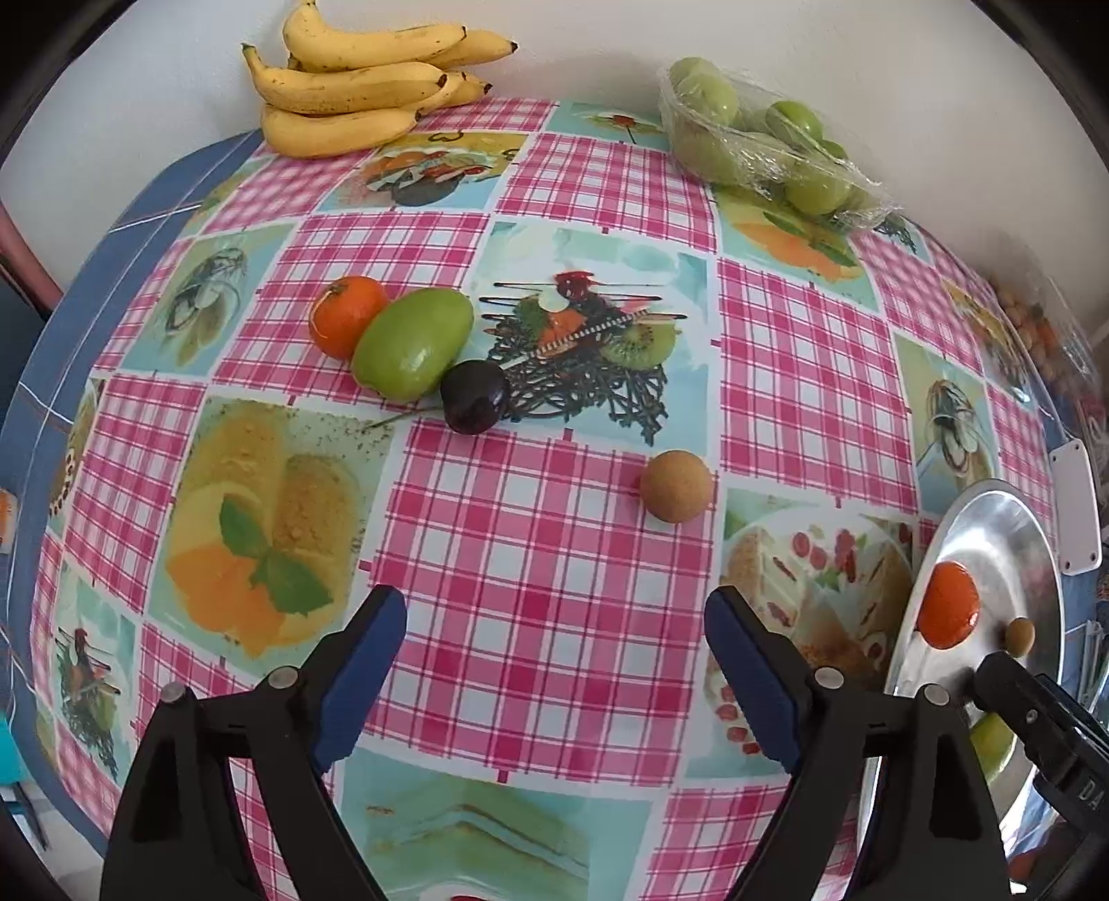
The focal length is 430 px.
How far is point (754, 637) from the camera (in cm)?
8.0
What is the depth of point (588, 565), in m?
0.149
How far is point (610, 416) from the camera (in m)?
0.167
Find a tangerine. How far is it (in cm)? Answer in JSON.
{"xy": [346, 316], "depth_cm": 14.6}
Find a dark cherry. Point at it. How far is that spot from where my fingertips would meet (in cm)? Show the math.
Where the fingertips would meet: pixel (552, 587), depth ≈ 13.1 cm
Dark cherry: pixel (475, 396), depth ≈ 14.7 cm
Forward = object depth - fingertip depth = 14.7 - 13.1 = 1.6 cm
Right of the fingertips ≈ -2.7 cm
Down from the fingertips ≈ -6.3 cm
Distance = √(forward² + right² + down²) = √(1.6² + (-2.7)² + (-6.3)²) = 7.0 cm
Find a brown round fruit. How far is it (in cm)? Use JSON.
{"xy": [676, 485], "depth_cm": 13.8}
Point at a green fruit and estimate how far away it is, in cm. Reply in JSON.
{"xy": [412, 342], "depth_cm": 14.1}
